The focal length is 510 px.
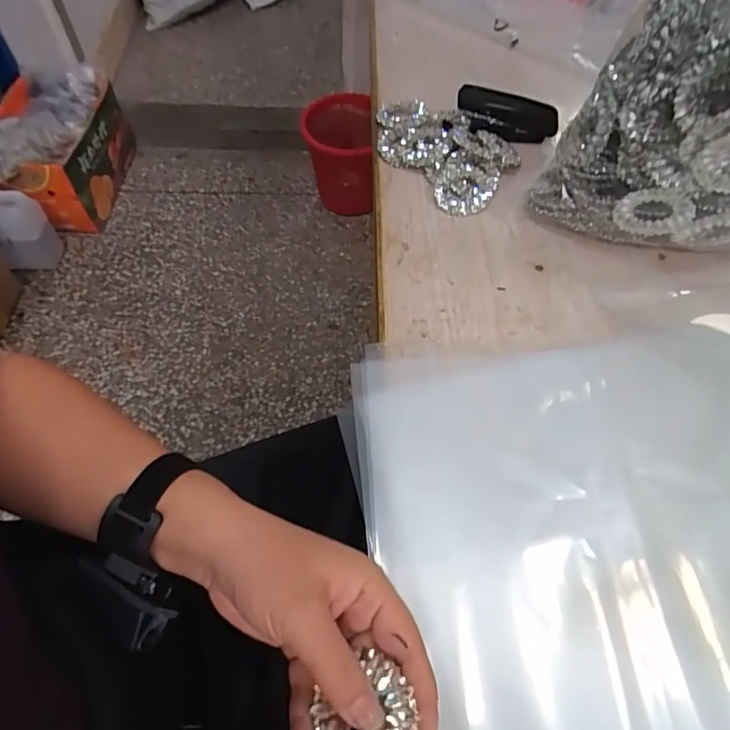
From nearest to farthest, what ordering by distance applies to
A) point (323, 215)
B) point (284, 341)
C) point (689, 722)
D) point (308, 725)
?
point (308, 725)
point (689, 722)
point (284, 341)
point (323, 215)

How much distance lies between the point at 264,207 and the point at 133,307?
1.644 feet

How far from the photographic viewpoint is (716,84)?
35.4cm

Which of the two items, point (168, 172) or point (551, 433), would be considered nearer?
point (551, 433)

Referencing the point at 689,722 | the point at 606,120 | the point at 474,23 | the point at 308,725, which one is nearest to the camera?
the point at 308,725

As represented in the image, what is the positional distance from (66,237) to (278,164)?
686mm

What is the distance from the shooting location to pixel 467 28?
67.8 centimetres

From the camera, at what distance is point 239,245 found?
57.28 inches

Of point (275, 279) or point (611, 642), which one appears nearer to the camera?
point (611, 642)

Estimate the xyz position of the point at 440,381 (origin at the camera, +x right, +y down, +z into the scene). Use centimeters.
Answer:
(5.9, 1.3, 39.9)

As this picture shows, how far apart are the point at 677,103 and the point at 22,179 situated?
1.443m

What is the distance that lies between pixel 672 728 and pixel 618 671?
37mm

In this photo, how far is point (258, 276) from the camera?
1.405 m

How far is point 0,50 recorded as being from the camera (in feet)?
4.528

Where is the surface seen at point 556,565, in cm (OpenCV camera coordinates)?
(12.8, 13.4, 33.8)

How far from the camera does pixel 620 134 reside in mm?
398

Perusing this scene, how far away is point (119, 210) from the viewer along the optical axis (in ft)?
4.922

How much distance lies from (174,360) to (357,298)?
0.498 metres

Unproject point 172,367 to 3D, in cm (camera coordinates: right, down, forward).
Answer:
(-47.4, 0.6, 124.4)

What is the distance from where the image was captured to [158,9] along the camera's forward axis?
1.938 metres

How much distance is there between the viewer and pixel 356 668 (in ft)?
0.809

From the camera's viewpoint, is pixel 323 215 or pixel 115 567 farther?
pixel 323 215

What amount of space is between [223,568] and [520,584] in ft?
0.631
